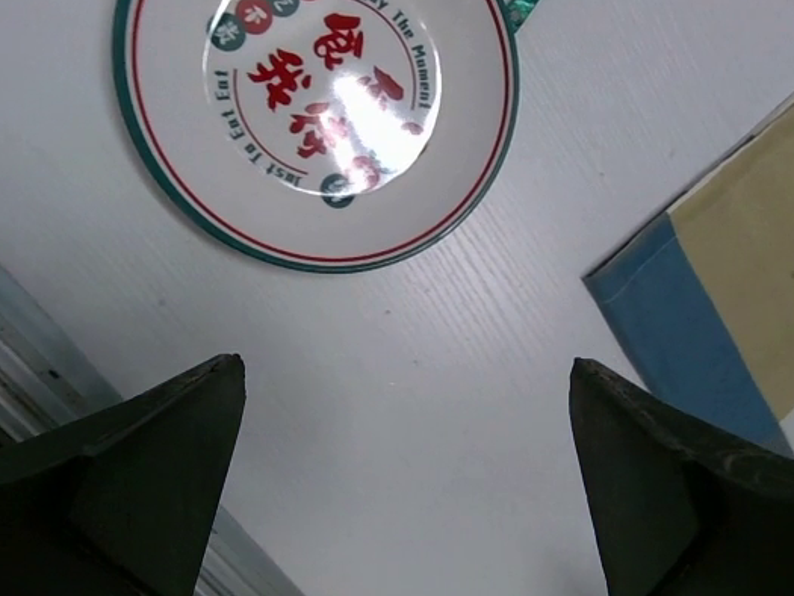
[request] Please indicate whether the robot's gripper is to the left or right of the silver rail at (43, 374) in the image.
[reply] right
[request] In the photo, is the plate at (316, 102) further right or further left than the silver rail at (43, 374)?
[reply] right
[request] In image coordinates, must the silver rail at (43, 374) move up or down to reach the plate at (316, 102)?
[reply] up
